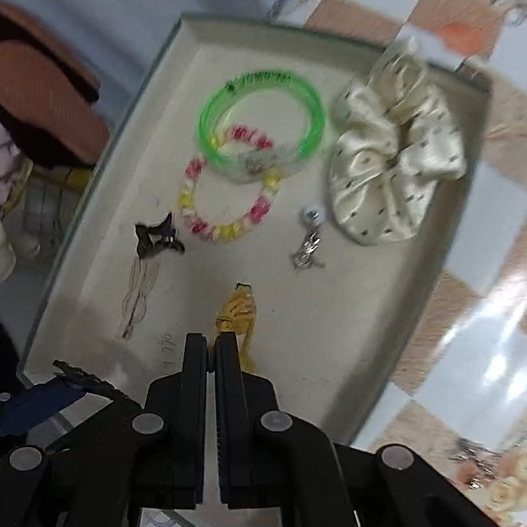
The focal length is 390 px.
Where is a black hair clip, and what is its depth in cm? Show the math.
Location: (154, 239)
Endpoints: (137, 245), (176, 233)
Span in the image = √((176 − 137)² + (245 − 233)²) = 41 px
True span ≈ 2.7 cm
Depth = focal length × true span ÷ span in the image = 390 × 2.7 ÷ 41 = 25.7 cm
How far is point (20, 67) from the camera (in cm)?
39.1
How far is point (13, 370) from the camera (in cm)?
72.9
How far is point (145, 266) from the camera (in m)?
0.258
